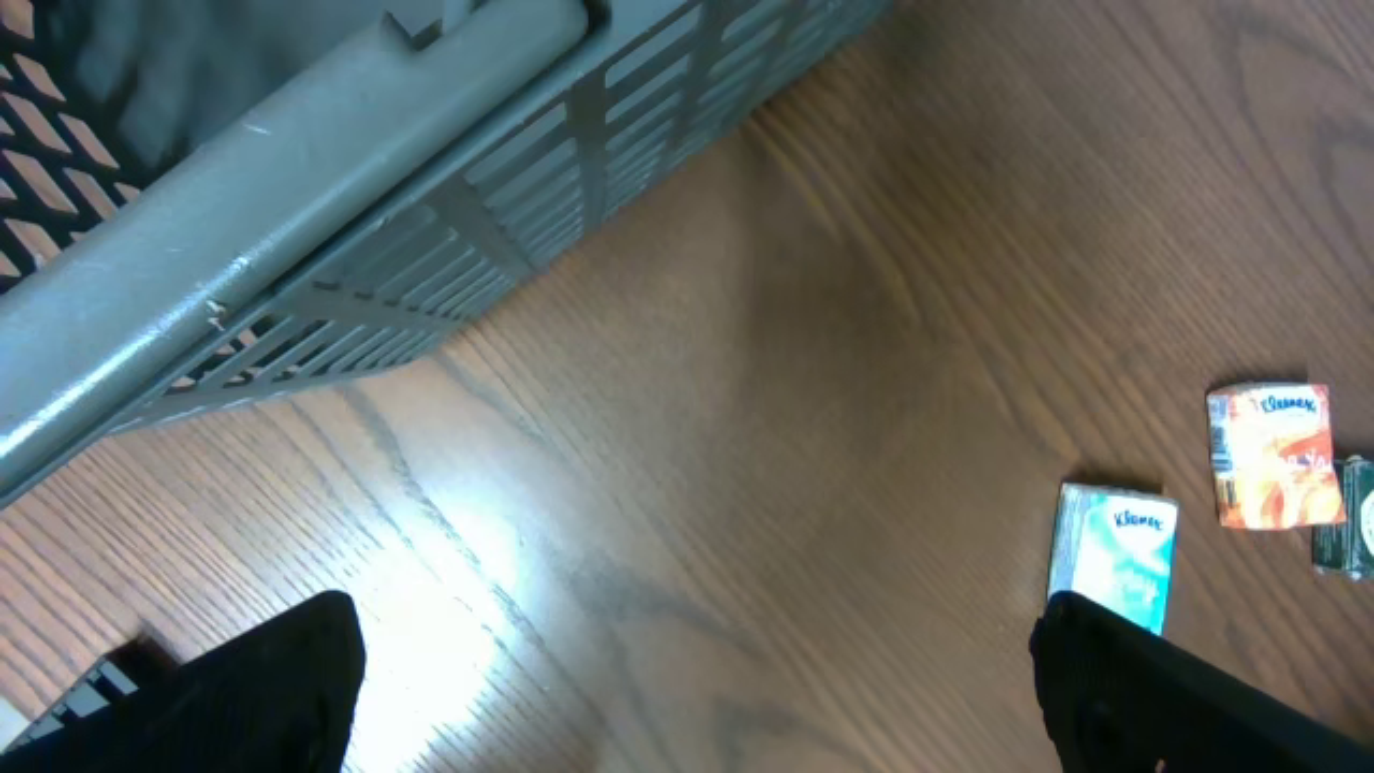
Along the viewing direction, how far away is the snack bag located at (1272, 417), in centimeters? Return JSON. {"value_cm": 35.4}
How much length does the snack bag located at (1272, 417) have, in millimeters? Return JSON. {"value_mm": 73}
